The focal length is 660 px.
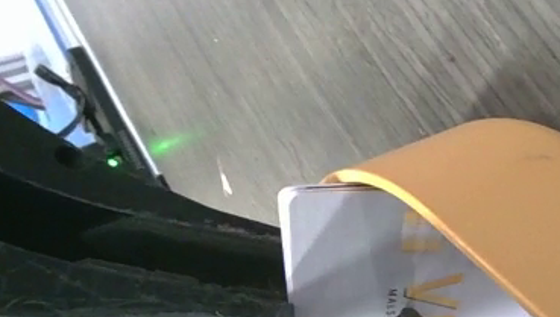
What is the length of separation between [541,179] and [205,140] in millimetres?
239

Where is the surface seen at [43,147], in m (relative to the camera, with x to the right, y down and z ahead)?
(-0.059, -0.002, 0.174)

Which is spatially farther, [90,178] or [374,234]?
[90,178]

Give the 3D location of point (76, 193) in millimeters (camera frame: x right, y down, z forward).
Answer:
(-50, 9, 168)

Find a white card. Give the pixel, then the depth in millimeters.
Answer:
(340,291), 136 millimeters

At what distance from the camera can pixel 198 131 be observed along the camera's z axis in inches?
13.52

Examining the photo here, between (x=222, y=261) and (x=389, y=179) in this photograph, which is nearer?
(x=389, y=179)

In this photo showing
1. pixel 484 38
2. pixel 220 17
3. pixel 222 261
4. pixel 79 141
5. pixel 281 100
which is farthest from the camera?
pixel 79 141

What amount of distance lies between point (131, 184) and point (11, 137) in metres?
0.030

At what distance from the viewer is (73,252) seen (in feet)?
0.578

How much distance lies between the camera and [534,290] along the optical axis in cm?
8.9

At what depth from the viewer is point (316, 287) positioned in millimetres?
135

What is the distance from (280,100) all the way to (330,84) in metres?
0.041

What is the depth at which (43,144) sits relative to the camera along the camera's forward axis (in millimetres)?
174

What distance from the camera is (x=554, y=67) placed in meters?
0.125

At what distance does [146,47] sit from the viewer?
0.369 meters

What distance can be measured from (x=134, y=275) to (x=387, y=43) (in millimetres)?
86

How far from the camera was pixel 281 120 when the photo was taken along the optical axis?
246 millimetres
